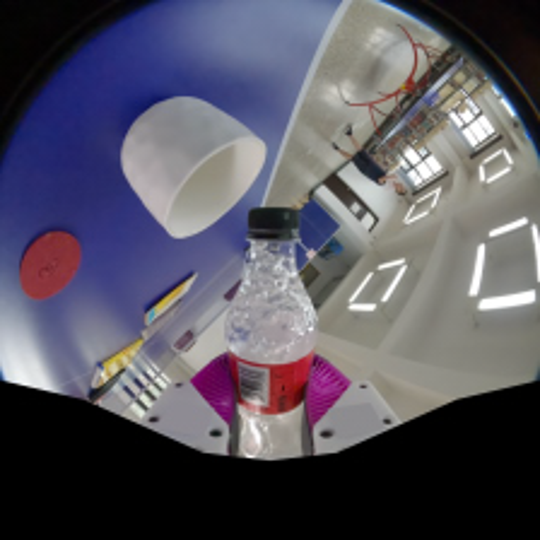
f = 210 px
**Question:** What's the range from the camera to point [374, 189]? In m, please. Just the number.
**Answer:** 8.22

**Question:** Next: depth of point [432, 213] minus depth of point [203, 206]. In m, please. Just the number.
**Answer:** 4.72

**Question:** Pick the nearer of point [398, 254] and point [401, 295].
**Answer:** point [401, 295]

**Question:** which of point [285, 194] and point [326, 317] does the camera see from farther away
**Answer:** point [326, 317]

